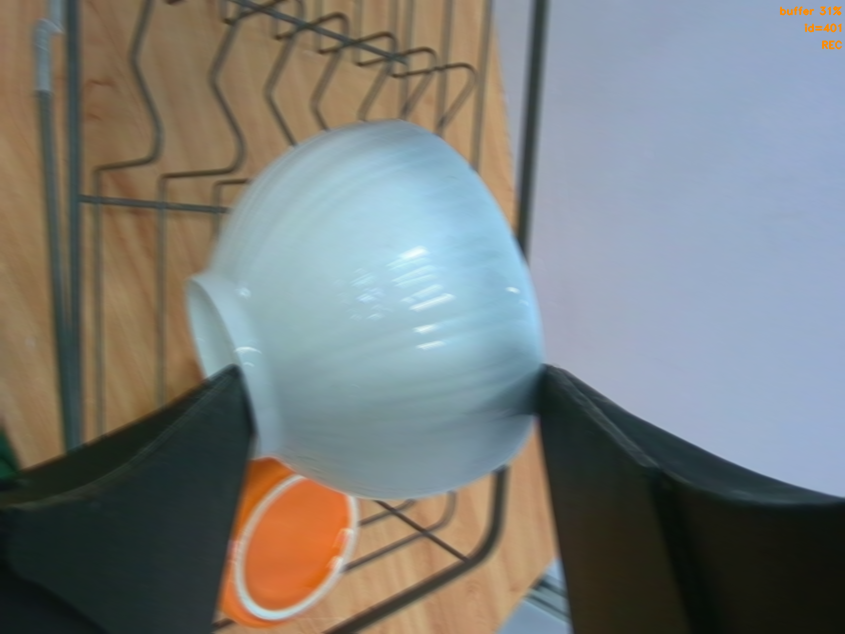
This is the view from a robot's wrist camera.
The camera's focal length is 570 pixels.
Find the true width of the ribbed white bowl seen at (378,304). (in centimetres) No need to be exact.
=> Around 7 centimetres across.
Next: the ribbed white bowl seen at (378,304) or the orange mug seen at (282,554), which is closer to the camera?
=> It's the ribbed white bowl.
